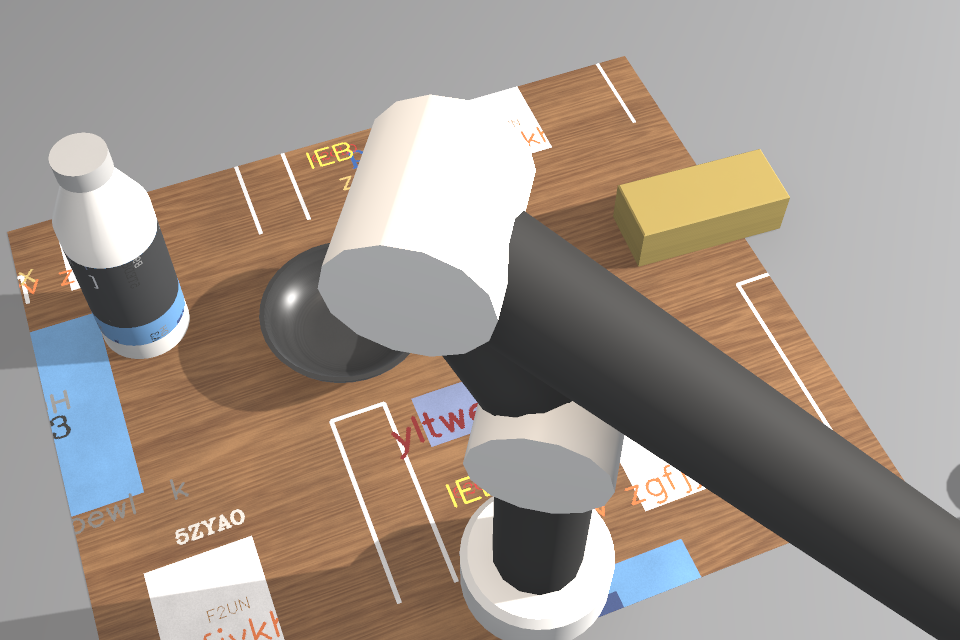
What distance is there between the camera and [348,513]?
678 mm

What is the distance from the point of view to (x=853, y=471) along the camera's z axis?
0.467 metres

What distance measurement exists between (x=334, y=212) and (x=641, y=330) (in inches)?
16.10

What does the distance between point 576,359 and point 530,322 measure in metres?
0.022

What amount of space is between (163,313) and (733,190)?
0.361 meters

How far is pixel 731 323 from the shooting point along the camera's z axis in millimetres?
751

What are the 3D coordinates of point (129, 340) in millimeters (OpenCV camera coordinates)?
(-208, 12, 718)

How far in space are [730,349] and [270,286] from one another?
284 mm

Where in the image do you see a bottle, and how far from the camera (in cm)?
[116, 250], 65.0 cm

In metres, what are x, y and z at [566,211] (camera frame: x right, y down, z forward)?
(0.057, -0.072, 0.801)

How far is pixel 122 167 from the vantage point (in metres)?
0.822

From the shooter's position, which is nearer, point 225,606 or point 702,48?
point 225,606

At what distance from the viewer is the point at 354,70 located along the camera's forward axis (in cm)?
87.5

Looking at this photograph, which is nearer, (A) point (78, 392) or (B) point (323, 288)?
(B) point (323, 288)

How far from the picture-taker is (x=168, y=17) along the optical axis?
90.5cm

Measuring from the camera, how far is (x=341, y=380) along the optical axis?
69.8 cm

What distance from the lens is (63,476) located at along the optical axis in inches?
27.18
